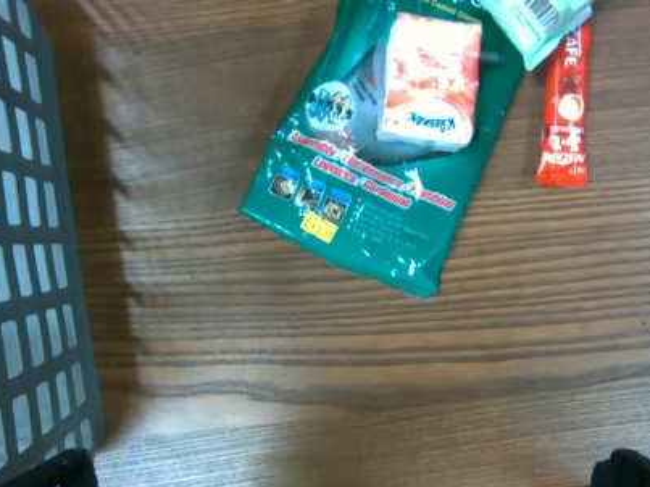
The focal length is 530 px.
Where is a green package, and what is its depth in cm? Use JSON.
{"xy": [360, 194], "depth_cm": 33.3}
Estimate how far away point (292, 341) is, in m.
0.366
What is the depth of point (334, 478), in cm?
37.7
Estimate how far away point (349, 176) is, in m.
0.330
